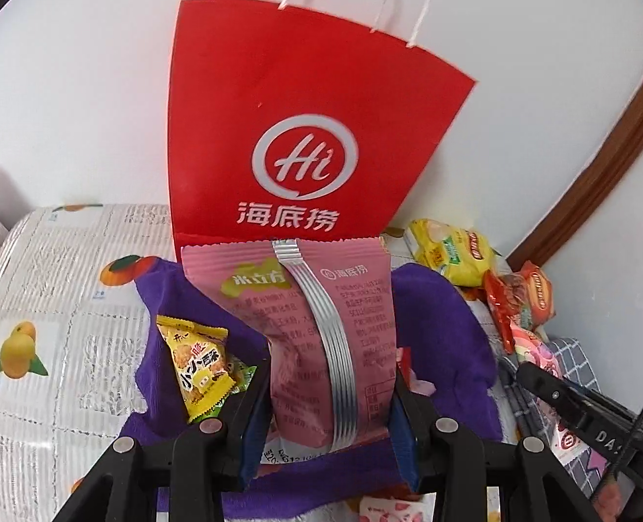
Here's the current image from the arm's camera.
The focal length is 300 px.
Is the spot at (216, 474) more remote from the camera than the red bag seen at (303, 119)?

No.

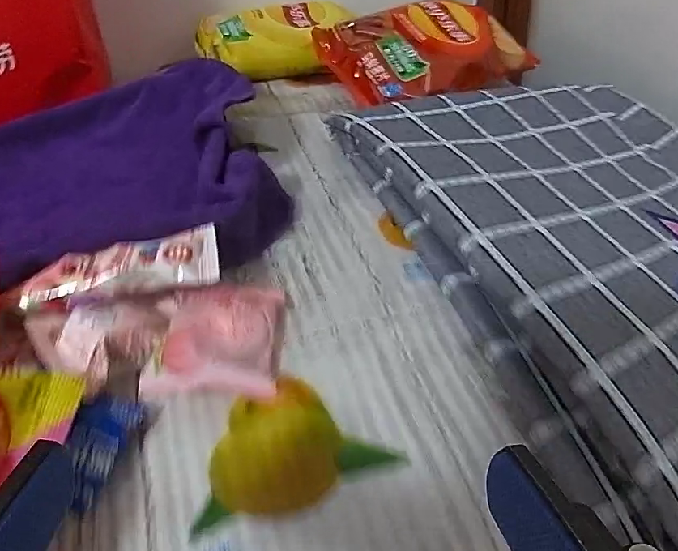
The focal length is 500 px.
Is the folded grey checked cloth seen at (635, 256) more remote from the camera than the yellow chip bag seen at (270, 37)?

No.

